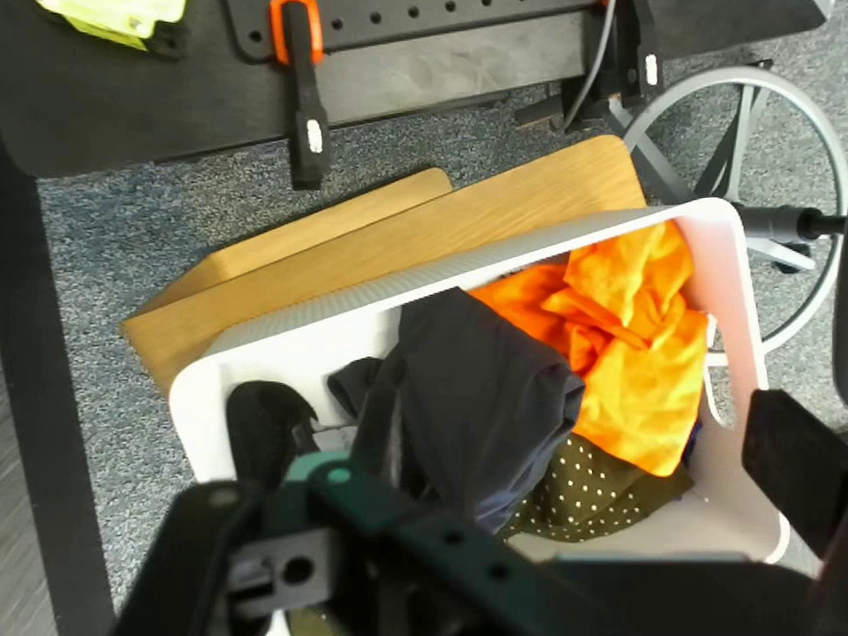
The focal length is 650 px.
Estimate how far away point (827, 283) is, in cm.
123.1
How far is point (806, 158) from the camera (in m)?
1.466
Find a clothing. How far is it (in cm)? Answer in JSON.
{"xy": [491, 389], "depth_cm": 44.9}
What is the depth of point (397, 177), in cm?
125.3
